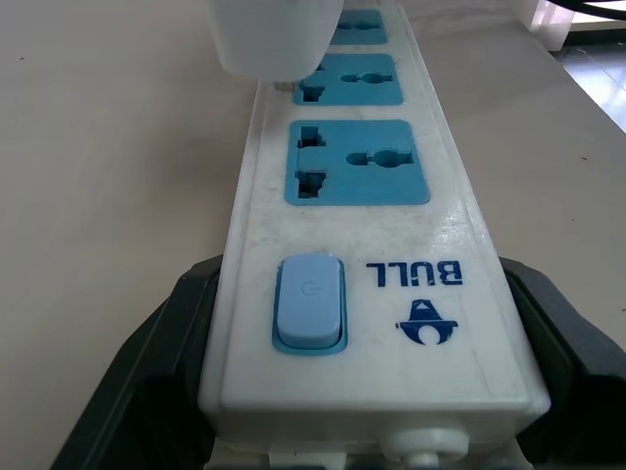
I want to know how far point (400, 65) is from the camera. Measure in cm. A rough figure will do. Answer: Approximately 12 centimeters.
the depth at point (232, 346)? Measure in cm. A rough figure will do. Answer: About 6 centimeters from the camera.
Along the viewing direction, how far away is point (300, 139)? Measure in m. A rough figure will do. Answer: Looks like 0.10 meters.
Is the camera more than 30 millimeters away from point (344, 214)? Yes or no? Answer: Yes
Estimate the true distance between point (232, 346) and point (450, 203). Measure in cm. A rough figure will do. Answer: About 5 centimeters.
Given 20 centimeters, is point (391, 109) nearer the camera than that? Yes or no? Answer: Yes
